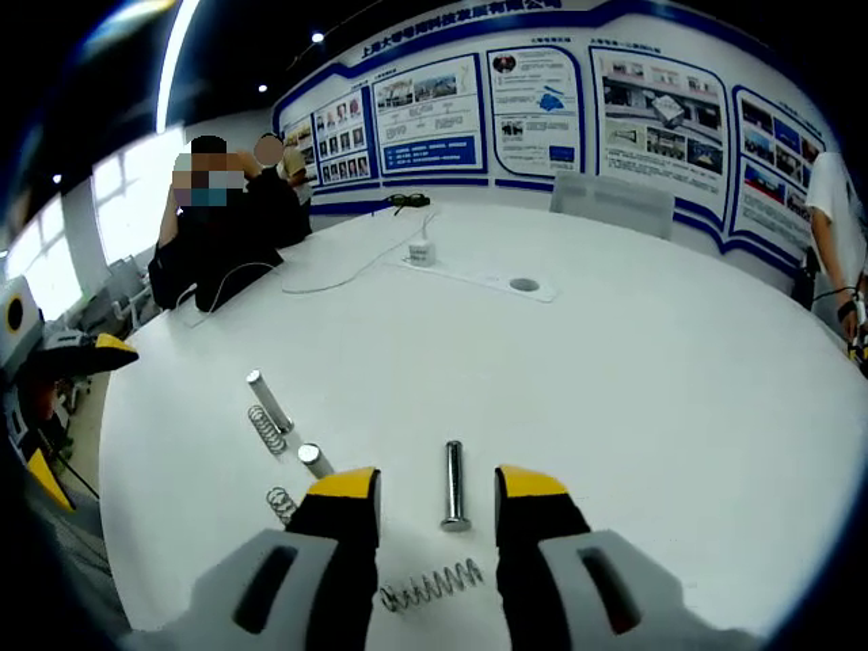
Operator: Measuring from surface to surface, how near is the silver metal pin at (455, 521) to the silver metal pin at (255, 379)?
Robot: 12.1 centimetres
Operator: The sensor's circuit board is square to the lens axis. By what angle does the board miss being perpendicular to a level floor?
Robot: 33 deg
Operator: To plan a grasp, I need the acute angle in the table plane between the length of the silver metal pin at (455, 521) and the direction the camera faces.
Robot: 1 deg
